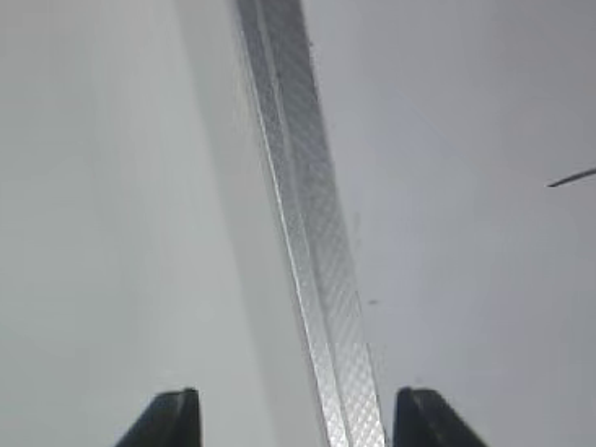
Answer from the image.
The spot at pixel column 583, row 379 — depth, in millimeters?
Approximately 235 millimeters.

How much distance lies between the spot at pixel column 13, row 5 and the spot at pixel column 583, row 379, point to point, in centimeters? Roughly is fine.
Roughly 19 centimeters in a straight line.

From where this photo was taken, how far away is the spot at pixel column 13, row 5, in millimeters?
Close to 207 millimeters.

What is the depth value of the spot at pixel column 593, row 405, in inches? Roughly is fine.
9 inches, roughly.

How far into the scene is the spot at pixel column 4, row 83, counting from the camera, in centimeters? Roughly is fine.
Close to 21 centimeters.

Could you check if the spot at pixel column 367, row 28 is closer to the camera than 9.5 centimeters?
No

